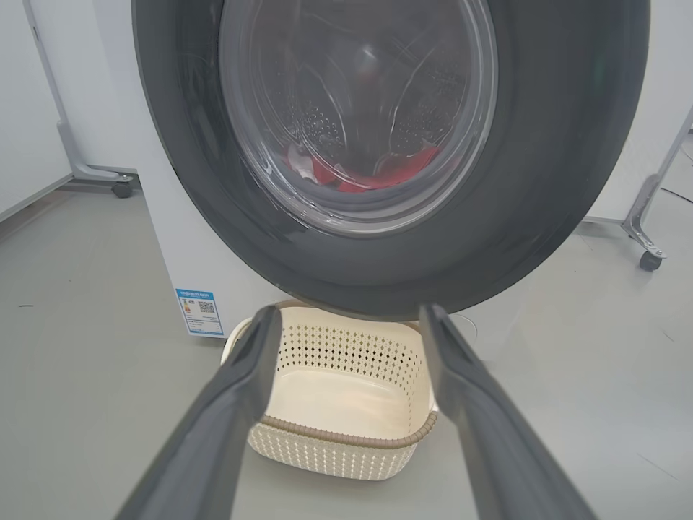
Along the camera's viewing axis, how much farther is the spot at pixel column 87, row 237 than the spot at pixel column 568, row 19?
A: 34.4 centimeters B: 80.7 centimeters C: 52.7 centimeters
-> C: 52.7 centimeters
Along the camera's viewing axis, how much farther is the spot at pixel column 214, row 98 than the washing machine door near column 533, row 180?
A: 4.9 centimeters B: 15.8 centimeters C: 8.8 centimeters D: 2.8 centimeters
-> C: 8.8 centimeters
Along the camera's viewing axis, how much farther is the spot at pixel column 596, row 289 than the spot at pixel column 567, row 56?
A: 55.3 centimeters B: 219.2 centimeters C: 110.1 centimeters D: 436.4 centimeters
-> A: 55.3 centimeters
